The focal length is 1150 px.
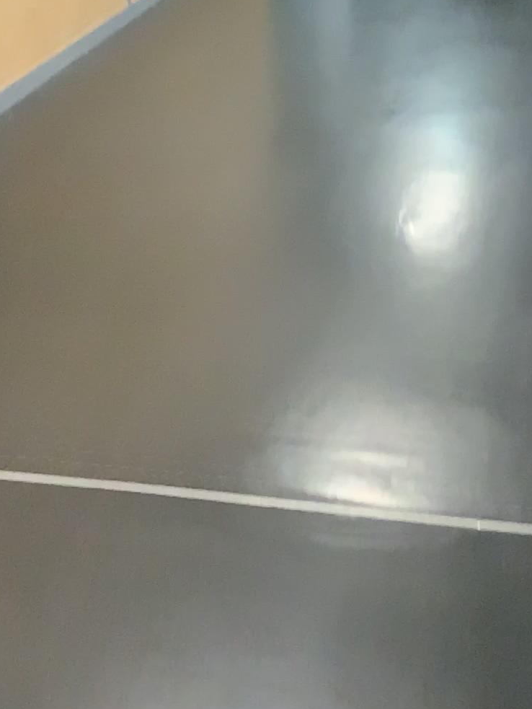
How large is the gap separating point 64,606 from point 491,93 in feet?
9.22

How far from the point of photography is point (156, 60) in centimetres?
470

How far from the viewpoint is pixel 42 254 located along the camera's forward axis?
3064 mm

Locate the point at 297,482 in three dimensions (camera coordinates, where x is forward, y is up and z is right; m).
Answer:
(2.13, -0.24, 0.06)

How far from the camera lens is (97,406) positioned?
2.39 m

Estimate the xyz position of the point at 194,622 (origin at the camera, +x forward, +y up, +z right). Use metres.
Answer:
(1.85, -0.43, -0.11)

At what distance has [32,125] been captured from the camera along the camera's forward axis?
4042 mm

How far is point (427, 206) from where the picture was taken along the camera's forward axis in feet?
10.5

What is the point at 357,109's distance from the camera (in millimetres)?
4004

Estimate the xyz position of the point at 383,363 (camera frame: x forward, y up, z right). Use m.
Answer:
(2.48, -0.02, 0.26)

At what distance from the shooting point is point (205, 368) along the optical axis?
250cm

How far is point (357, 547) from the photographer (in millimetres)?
1973

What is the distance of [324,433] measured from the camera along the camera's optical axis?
2259 mm
